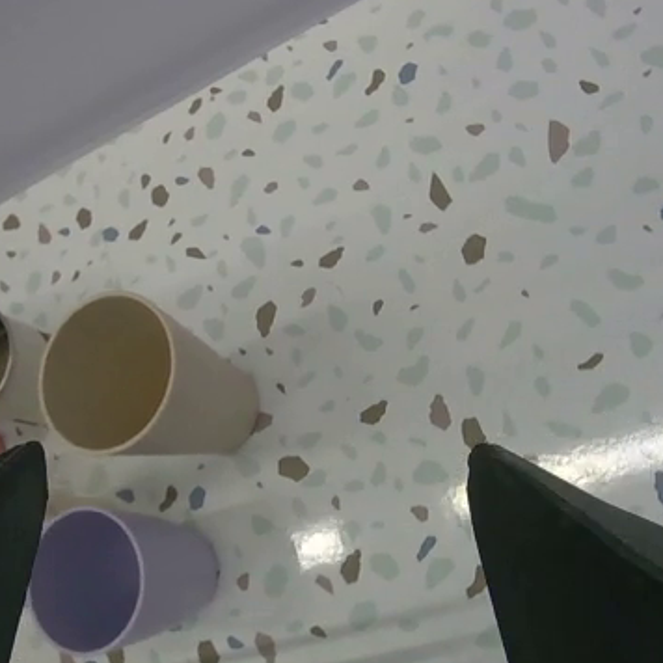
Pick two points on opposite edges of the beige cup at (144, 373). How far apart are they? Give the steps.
Real size ≈ 12.3 cm
Edges: (41, 373), (244, 373)
Size in pixels = 244 - 41 = 203 px
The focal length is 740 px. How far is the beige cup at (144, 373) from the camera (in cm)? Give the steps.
Distance = focal length · real size / size in pixels = 740 · 12.3 / 203 = 44.8 cm
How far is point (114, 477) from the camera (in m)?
0.518
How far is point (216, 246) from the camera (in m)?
0.521
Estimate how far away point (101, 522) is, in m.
0.413
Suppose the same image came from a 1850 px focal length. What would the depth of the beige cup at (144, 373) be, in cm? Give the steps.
Distance = focal length · real size / size in pixels = 1850 · 12.3 / 203 = 112.1 cm
